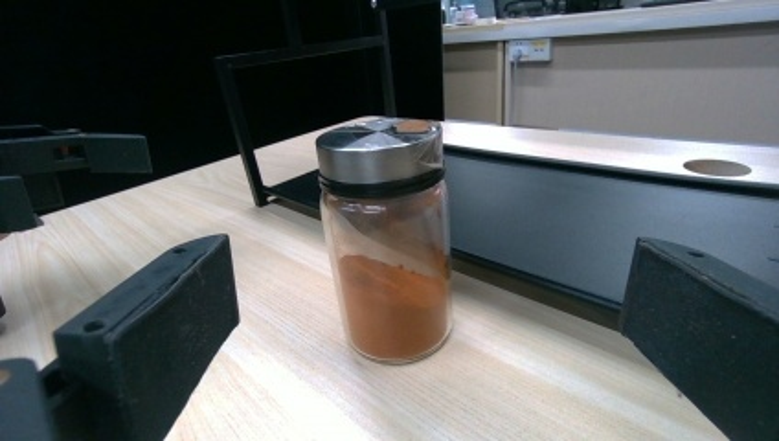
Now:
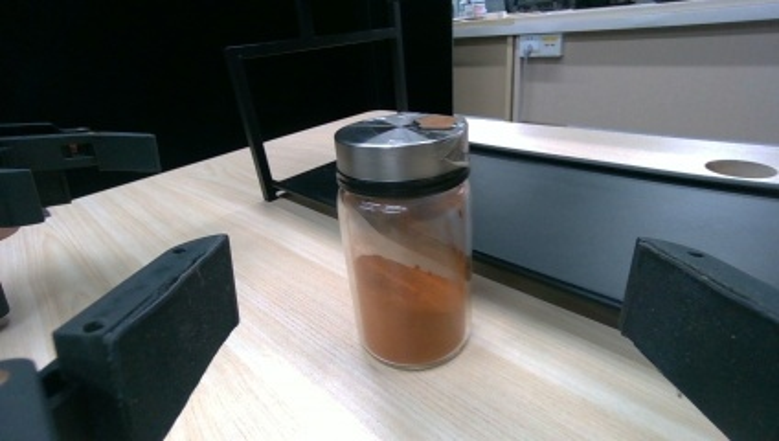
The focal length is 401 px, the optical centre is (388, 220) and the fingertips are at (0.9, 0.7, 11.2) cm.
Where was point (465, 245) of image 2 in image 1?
[444, 243]
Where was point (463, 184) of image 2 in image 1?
[439, 185]
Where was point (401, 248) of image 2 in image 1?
[383, 248]
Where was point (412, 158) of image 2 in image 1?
[388, 161]
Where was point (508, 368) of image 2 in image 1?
[486, 361]
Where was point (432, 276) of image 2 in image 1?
[414, 274]
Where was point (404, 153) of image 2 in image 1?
[380, 156]
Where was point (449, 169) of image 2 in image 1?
[423, 171]
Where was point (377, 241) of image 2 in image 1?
[360, 241]
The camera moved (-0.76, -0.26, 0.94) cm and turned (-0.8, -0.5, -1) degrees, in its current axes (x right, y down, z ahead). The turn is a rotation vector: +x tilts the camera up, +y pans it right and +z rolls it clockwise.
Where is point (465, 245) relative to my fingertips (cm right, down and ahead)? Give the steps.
In image 1: (444, 243)
Lens distortion: small
With the camera's turn undone = (444, 243) rotated by (0.8, 0.5, 1) degrees = (447, 238)
Disparity in x = 447 − 465 = -18 px
Pixels from centre = 447 − 388 = 59 px
Depth = (focal length × move right − pixels from centre × move ahead) / disparity = (401 × (-0.76) − 59 × 0.94) / (-18) = (-304.76 − 55.46) / (-18) = -360.22 / (-18) = 20.0 cm
Right of the camera = (x − centre x) × depth / focal length = (465 − 388) × 20.0 / 401 = 3.8 cm
Down from the camera = (y − centre y) × depth / focal length = (245 − 220) × 20.0 / 401 = 1.2 cm
From the fingertips = (right, down, depth) − fingertips = (3.8, 1.2, 20.0) − (0.9, 0.7, 11.2) = (2.9, 0.5, 8.8) cm
Between the fingers? no
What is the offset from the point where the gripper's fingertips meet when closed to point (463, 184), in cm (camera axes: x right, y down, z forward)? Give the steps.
In image 1: (439, 185)
Lens distortion: small
With the camera's turn undone = (439, 185) rotated by (0.8, 0.5, 1) degrees = (443, 180)
Disparity in x = 443 − 463 = -20 px
Pixels from centre = 443 − 388 = 55 px
Depth = (focal length × move right − pixels from centre × move ahead) / disparity = (401 × (-0.76) − 55 × 0.94) / (-20) = (-304.76 − 51.7) / (-20) = -356.46 / (-20) = 17.8 cm
Right of the camera = (x − centre x) × depth / focal length = (463 − 388) × 17.8 / 401 = 3.3 cm
Down from the camera = (y − centre y) × depth / focal length = (184 − 220) × 17.8 / 401 = -1.6 cm
From the fingertips = (right, down, depth) − fingertips = (3.3, -1.6, 17.8) − (0.9, 0.7, 11.2) = (2.4, -2.3, 6.6) cm
Between the fingers? no
